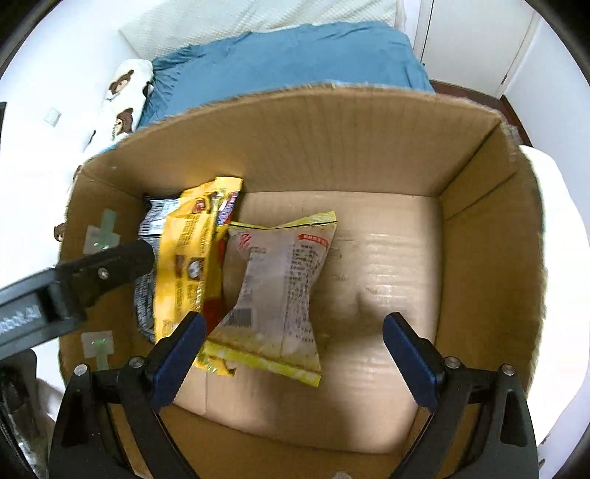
Operator: Camera-to-spot at pixel column 316, row 179 range? A rough figure will do. Don't use digits.
Robot: one hundred sixty-one millimetres
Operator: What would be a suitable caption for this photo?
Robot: A two-fingered gripper reaches over an open cardboard box holding a few colorful packets.
Operator: Looking at this photo, what's the depth of the box floor near column 387, row 265? A rough figure will do. Don't use digits.
Robot: one hundred sixty-two millimetres
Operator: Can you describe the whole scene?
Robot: A gripper with two dark blue-tipped fingers is held over an open cardboard box with several snack-like packets grouped toward its left side. One packet is pale with yellow edges and printed text, and others are yellow and dark. Behind the box is what looks like a bed with blue fabric, in a room with white walls.
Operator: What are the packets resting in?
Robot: An open cardboard box
